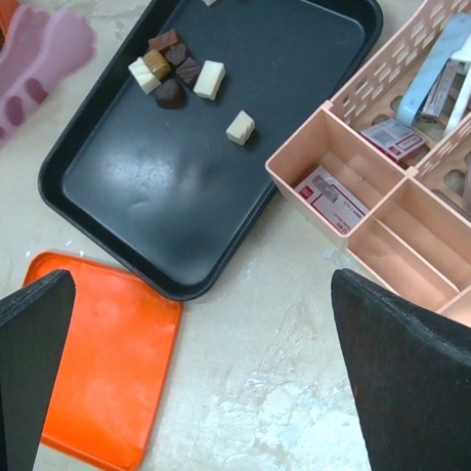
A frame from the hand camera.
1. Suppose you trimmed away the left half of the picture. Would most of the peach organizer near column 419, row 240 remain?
yes
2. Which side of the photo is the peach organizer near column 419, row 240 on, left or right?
right
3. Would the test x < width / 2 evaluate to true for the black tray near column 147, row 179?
yes
